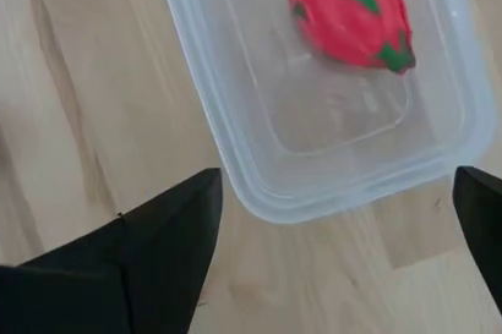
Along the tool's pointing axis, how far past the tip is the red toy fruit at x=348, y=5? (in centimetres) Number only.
8.8
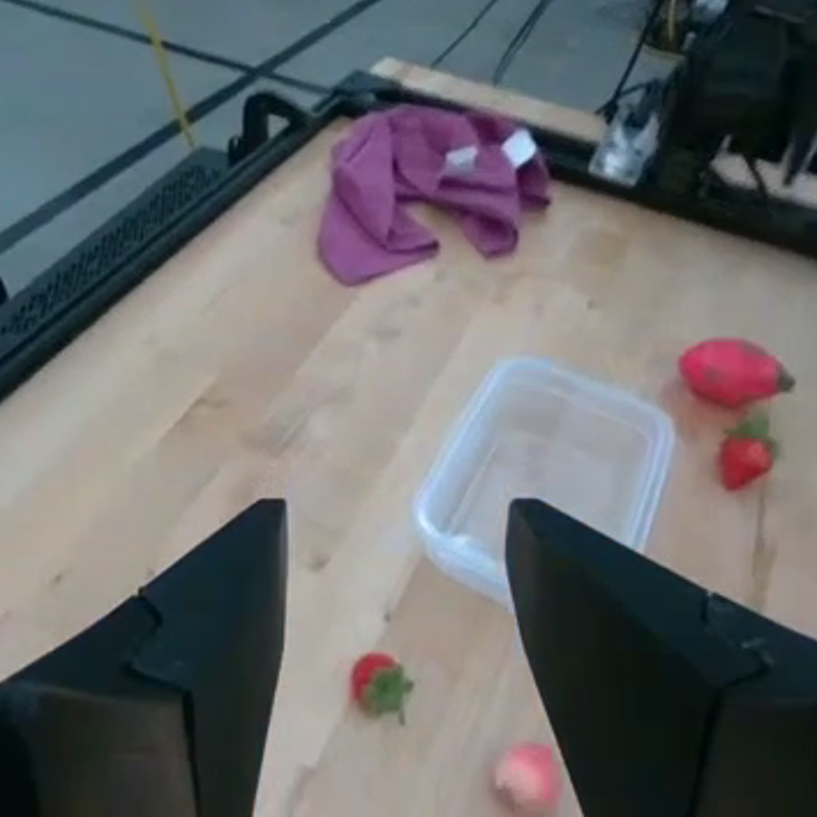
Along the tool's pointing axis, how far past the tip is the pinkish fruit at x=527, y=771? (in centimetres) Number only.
17.6
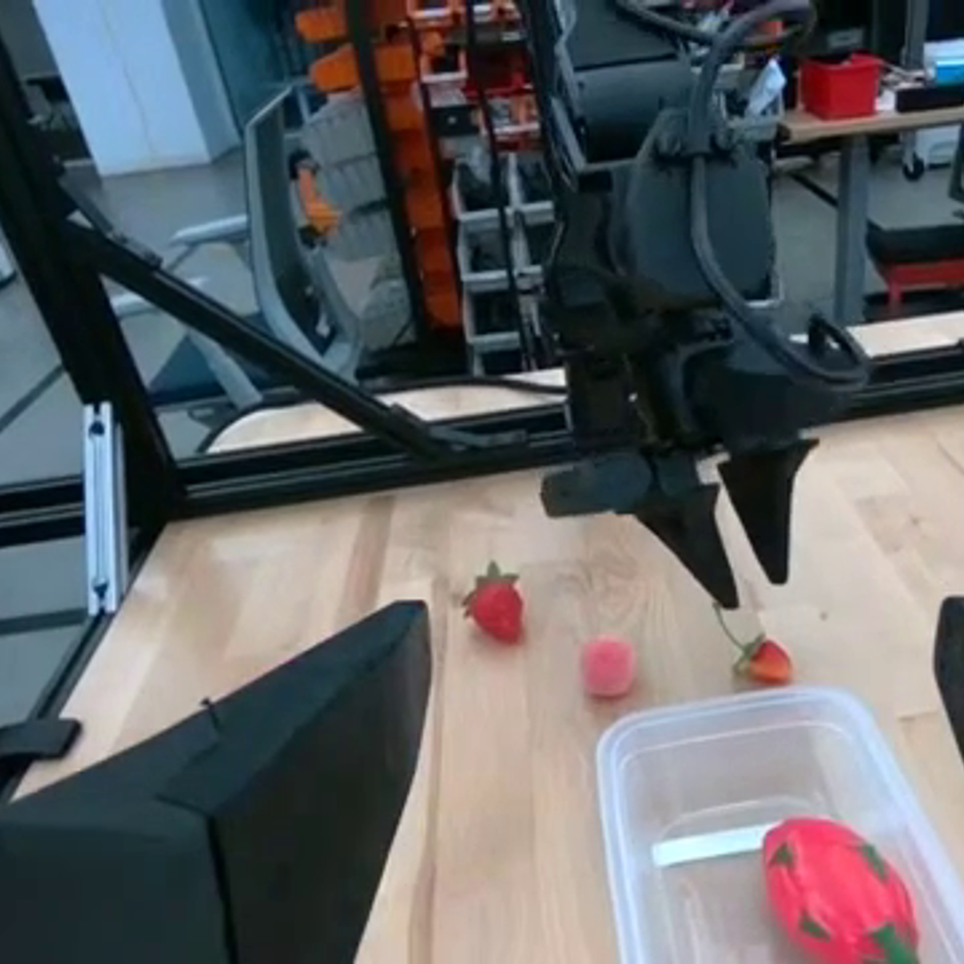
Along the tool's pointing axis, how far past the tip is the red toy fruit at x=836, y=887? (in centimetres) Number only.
14.8
